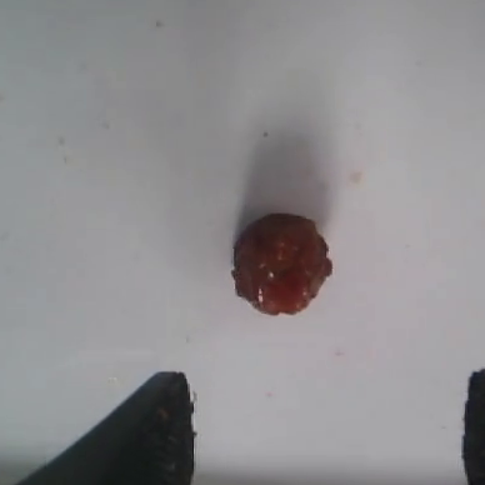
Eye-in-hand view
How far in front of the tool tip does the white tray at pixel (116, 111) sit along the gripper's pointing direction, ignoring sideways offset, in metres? 0.039
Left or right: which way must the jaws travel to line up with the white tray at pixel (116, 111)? left
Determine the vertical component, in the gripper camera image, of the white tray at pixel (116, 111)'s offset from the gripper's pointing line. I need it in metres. 0.053 up
